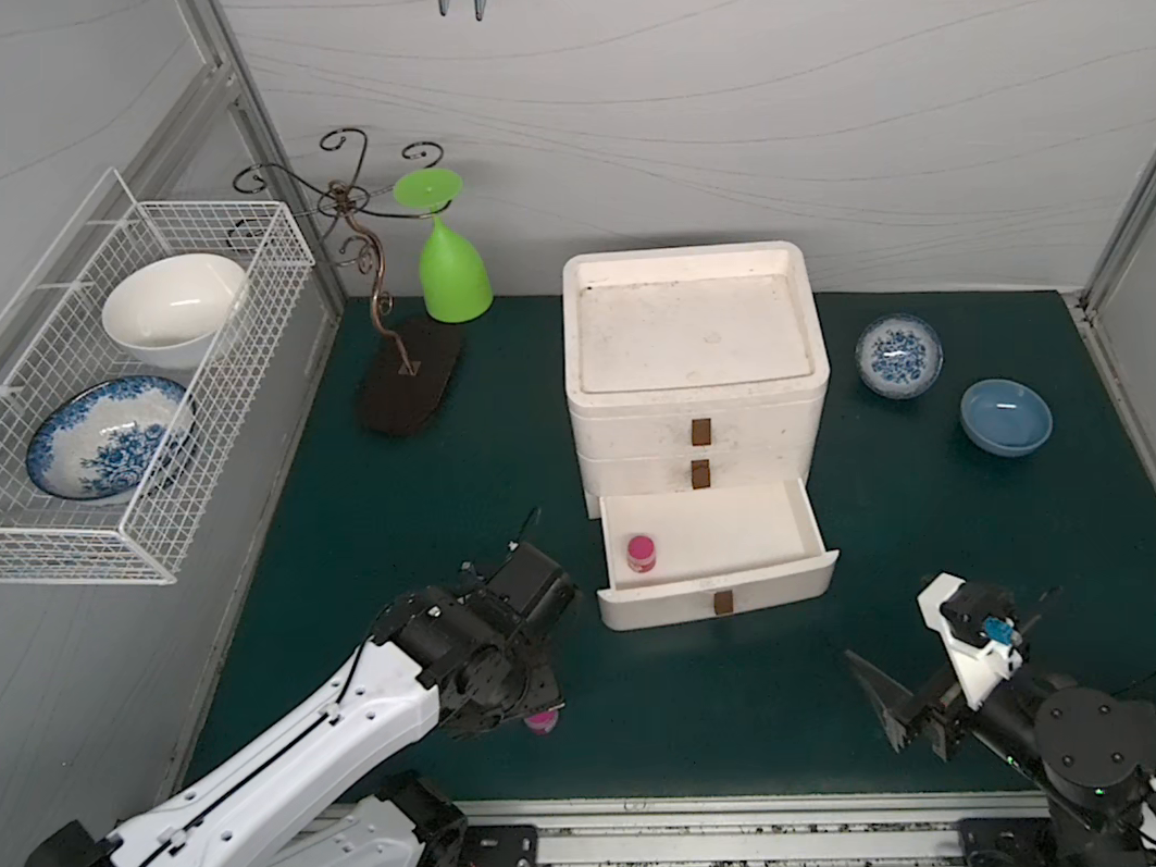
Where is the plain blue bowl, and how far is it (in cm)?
(1009, 418), 107.6 cm
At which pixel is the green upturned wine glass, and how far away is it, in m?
(454, 285), 0.945 m
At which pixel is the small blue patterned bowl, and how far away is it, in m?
(900, 357), 1.143 m
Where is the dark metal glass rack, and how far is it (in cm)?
(396, 395), 110.1 cm
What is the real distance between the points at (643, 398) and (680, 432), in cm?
6.5
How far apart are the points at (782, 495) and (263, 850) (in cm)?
67.4
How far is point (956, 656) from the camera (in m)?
0.55
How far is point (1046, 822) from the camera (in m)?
0.76
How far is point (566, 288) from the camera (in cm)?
87.6
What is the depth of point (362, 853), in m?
0.59
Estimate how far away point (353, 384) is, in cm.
112.0
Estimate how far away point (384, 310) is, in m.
1.03
